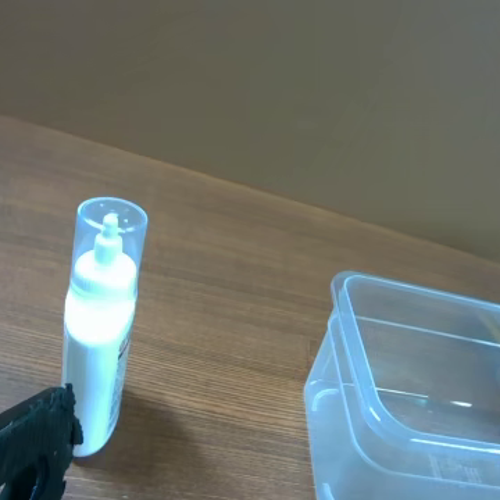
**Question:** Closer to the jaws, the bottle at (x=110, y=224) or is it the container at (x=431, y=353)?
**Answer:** The bottle

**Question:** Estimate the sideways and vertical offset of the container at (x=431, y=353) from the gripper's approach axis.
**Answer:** 10.4 cm to the right; 14.9 cm down

